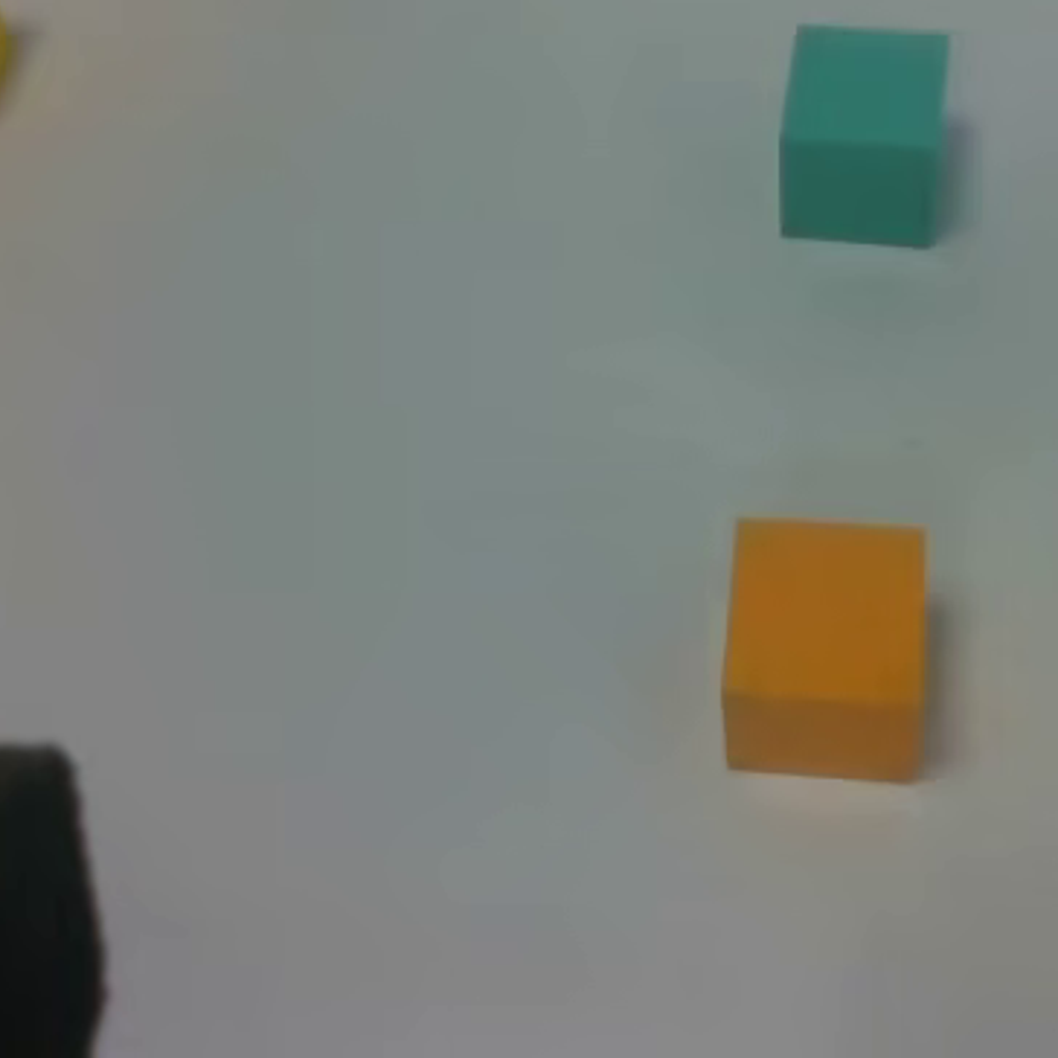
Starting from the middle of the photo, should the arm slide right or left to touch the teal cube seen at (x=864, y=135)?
right
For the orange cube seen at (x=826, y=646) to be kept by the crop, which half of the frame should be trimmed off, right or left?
left
